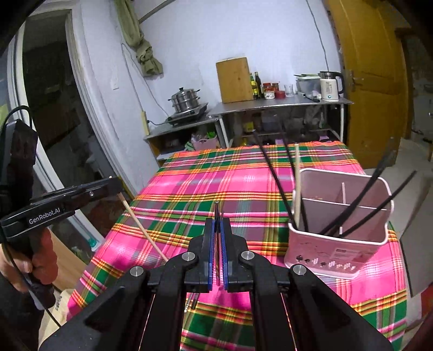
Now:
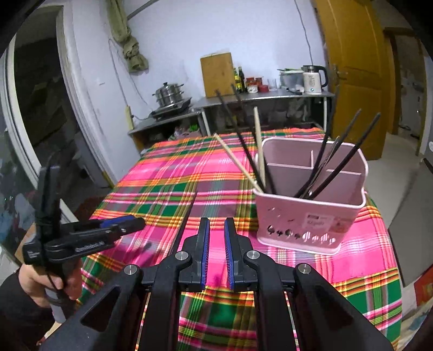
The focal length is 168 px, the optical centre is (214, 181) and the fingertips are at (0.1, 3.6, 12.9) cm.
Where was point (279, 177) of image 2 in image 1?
[311, 209]
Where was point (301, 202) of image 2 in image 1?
[333, 240]
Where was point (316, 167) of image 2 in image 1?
[348, 204]
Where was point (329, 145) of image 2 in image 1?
[360, 177]
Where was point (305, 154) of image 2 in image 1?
[337, 185]
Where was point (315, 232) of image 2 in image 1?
[340, 262]
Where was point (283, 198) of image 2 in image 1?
[317, 236]
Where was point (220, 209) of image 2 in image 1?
[248, 232]
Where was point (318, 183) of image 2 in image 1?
[349, 221]
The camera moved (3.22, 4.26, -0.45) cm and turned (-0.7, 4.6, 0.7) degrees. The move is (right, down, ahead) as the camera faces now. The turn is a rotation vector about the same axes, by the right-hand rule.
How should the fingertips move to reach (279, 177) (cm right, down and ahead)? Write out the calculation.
In image 1: (311, 209)
Lens distortion: too large to triangulate
Estimated depth ≈ 21.6 cm
Right of the camera ≈ 8.8 cm
Down from the camera ≈ -0.5 cm
Offset = (right, down, depth) - fingertips = (8.8, -0.5, 21.6) - (0.1, 3.6, 12.9) = (8.7, -4.1, 8.7) cm
Between the fingers? no
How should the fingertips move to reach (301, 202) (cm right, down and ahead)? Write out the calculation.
In image 1: (333, 240)
Lens distortion: too large to triangulate
Estimated depth ≈ 16.8 cm
Right of the camera ≈ 9.7 cm
Down from the camera ≈ 2.4 cm
Offset = (right, down, depth) - fingertips = (9.7, 2.4, 16.8) - (0.1, 3.6, 12.9) = (9.6, -1.2, 3.9) cm
Between the fingers? no
